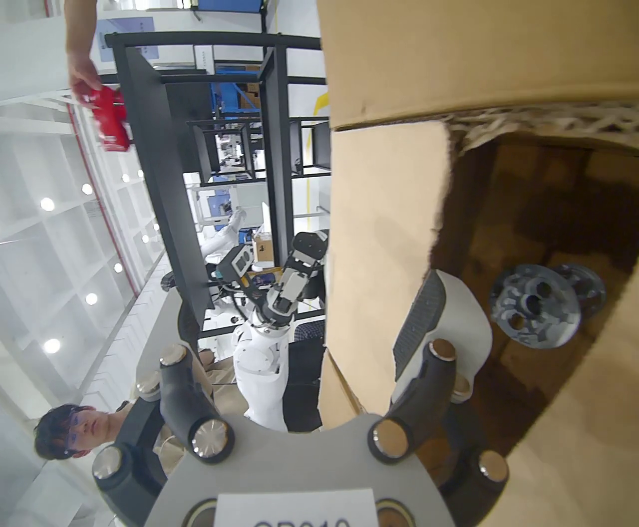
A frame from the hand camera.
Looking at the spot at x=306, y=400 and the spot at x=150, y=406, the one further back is the spot at x=306, y=400.
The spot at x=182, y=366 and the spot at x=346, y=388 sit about 0.20 metres from each other.
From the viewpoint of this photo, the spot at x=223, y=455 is 0.05 metres away.
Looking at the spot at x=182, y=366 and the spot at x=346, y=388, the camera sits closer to the spot at x=182, y=366.
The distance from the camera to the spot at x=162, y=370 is 0.07 metres.
